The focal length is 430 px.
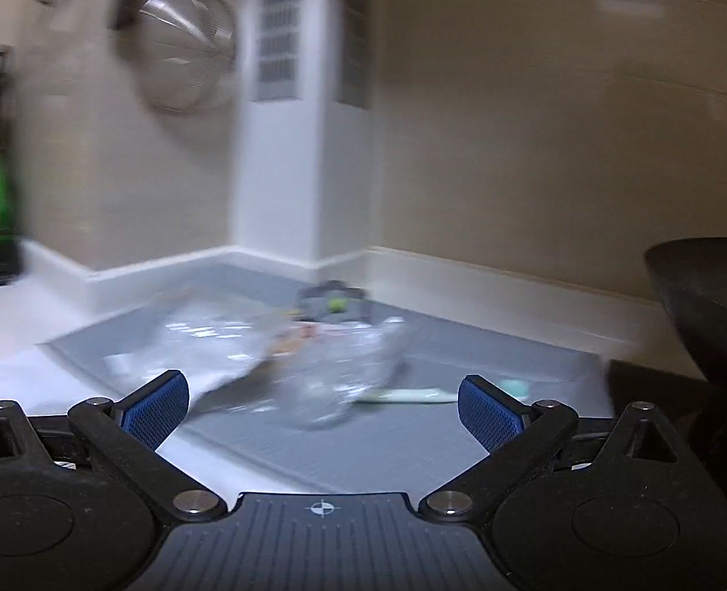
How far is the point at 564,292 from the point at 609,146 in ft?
0.643

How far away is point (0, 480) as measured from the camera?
4.6cm

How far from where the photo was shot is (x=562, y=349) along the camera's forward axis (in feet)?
1.364

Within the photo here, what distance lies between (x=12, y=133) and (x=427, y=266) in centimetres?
74.5

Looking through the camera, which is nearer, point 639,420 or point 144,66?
point 639,420

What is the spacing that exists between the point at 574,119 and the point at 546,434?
519 mm

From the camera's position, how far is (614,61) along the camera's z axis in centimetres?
42.3

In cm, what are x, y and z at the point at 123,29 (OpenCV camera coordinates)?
(-26.8, -30.3, 36.8)

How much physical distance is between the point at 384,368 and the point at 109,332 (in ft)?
0.903

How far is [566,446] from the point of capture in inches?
3.16

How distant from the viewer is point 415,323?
0.465 metres

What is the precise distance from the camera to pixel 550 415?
0.086m

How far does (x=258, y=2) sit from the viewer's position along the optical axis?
0.488 m

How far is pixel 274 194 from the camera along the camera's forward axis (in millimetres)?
552

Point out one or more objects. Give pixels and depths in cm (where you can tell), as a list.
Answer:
- dark wok (726, 304)
- grey mat (444, 443): 28.2 cm
- strainer (187, 54): 41.7 cm

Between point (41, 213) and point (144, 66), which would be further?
point (41, 213)

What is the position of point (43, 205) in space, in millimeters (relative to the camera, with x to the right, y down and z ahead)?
(-462, -127, 493)
